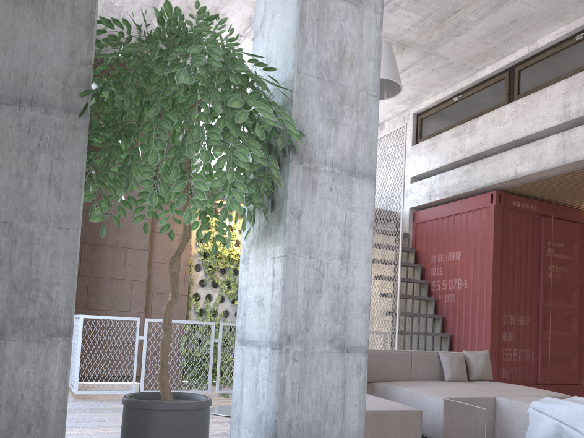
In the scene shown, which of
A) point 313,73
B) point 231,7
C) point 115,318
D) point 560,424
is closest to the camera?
point 313,73

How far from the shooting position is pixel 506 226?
828 centimetres

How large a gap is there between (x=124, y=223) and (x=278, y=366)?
23.5 feet

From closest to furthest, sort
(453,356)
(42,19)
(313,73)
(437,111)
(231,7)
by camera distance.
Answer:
(42,19)
(313,73)
(453,356)
(231,7)
(437,111)

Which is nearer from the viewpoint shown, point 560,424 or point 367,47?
point 367,47

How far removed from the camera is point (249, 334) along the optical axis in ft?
7.60

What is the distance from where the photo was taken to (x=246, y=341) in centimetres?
233

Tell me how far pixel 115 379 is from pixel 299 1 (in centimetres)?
732

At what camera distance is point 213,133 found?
1915mm

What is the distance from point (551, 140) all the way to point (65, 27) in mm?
6903

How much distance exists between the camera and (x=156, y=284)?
348 inches

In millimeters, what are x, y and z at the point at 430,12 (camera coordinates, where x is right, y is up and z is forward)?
(1790, 2624, 7445)

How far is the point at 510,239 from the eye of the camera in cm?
829

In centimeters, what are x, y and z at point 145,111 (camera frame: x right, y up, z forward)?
(-64, 46, 246)

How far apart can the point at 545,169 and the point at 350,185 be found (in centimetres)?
599

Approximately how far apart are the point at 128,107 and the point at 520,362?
308 inches

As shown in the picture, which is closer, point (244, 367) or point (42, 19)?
point (42, 19)

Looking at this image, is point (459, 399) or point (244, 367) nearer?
point (244, 367)

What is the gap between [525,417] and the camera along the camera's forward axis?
4469 millimetres

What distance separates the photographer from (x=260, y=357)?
7.12 ft

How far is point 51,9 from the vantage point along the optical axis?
6.12 feet

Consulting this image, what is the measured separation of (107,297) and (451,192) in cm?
572

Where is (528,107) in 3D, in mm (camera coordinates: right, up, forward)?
(3284, 1518, 7821)
